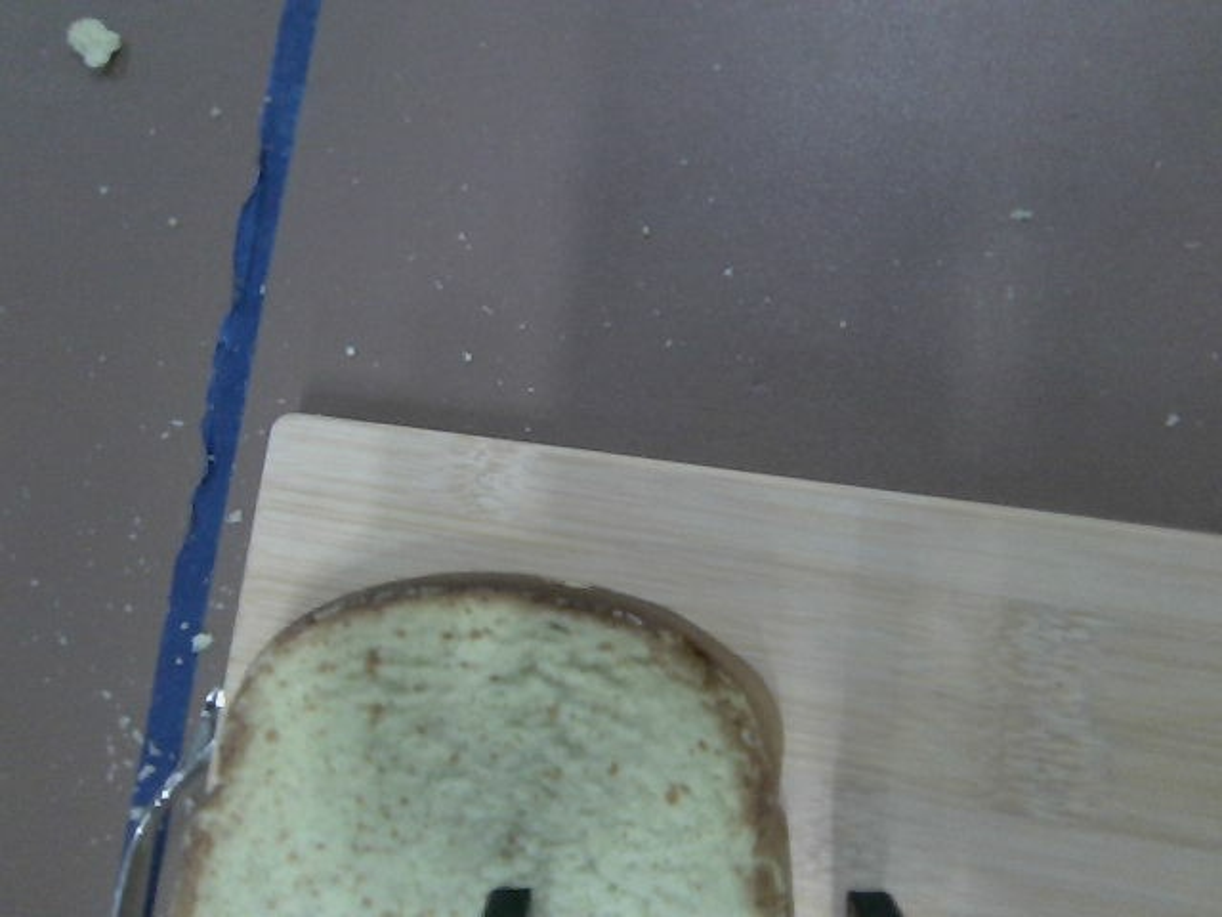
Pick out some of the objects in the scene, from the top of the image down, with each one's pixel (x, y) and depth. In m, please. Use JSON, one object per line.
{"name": "bread crumb", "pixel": [90, 39], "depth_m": 0.225}
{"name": "wooden cutting board", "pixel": [988, 711], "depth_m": 0.163}
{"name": "blue tape strip", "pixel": [168, 713], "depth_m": 0.204}
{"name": "bread slice", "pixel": [430, 746], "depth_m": 0.159}
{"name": "metal utensil", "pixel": [136, 881], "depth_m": 0.201}

